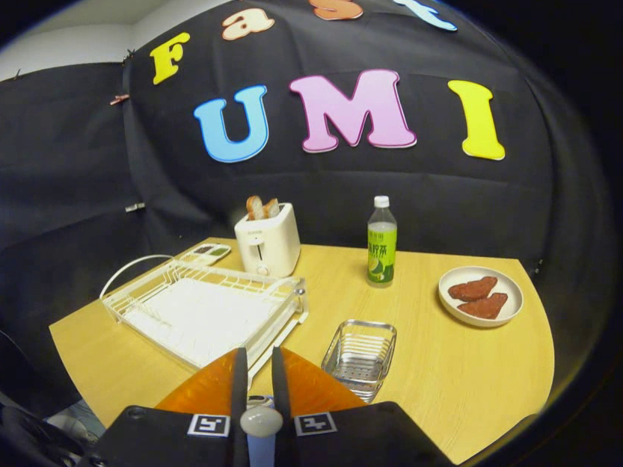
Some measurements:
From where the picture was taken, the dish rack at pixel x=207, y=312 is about 45.0 cm away.
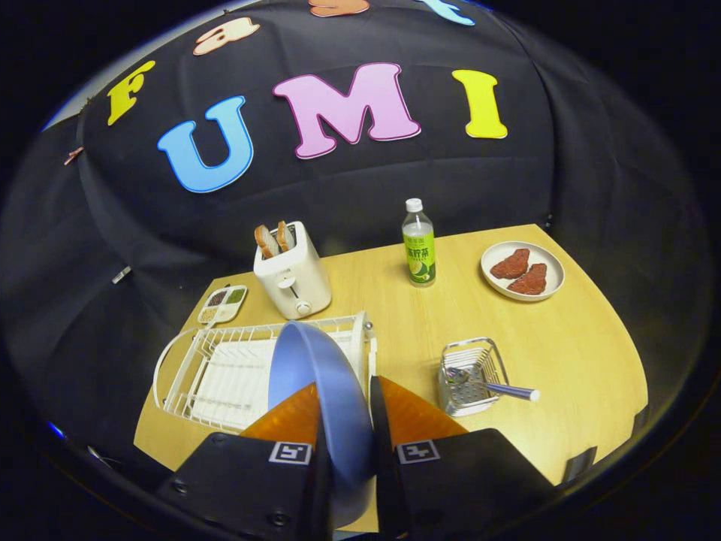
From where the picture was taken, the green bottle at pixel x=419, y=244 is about 45.3 cm away.
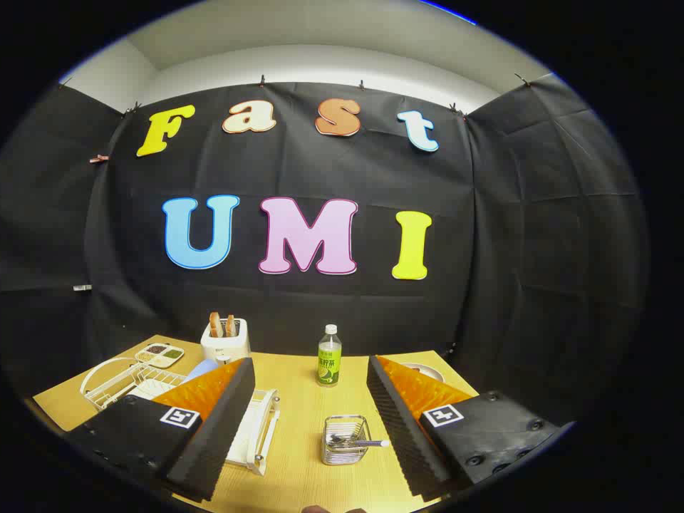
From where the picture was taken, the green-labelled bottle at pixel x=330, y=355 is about 52.8 cm away.
